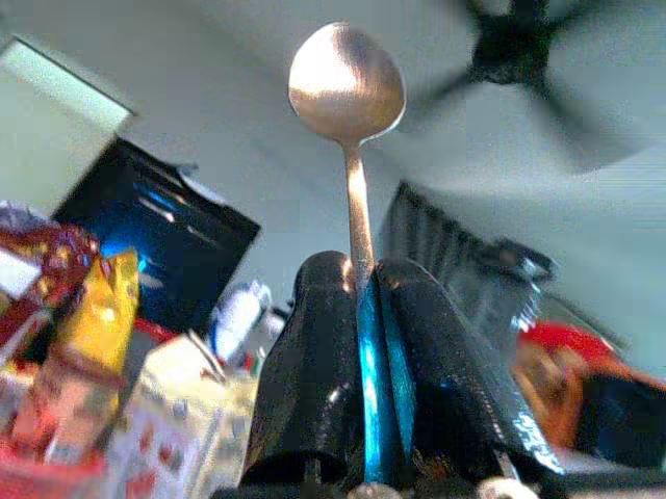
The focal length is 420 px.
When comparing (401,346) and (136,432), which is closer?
(401,346)

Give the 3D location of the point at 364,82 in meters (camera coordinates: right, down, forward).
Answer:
(0.010, -0.050, 0.131)

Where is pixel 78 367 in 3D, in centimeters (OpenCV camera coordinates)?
(-22.3, 10.9, 36.8)

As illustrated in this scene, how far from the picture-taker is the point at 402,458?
0.06 meters

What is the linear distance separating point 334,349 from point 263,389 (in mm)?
12

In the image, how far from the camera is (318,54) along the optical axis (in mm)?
130

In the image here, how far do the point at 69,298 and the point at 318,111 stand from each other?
46.3 cm

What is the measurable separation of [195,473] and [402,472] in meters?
0.40

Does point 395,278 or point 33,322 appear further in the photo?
point 33,322

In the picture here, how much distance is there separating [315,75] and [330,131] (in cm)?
1.8

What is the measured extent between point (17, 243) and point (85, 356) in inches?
6.38

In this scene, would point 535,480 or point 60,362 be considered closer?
point 535,480

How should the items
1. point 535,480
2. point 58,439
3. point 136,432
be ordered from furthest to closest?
point 136,432
point 58,439
point 535,480

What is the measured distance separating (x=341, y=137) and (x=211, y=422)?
36.1 centimetres

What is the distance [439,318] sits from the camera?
0.07 metres

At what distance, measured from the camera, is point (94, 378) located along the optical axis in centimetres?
36.1

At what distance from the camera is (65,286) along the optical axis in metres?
0.47

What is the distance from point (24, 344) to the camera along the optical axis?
44.8 centimetres

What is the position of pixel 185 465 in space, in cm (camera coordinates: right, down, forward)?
(-13.8, 20.8, 39.3)

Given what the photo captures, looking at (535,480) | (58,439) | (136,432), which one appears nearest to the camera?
(535,480)

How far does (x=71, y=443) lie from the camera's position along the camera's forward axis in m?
0.35

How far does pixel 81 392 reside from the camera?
35.5 centimetres

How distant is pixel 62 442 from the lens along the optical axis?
34.3 centimetres
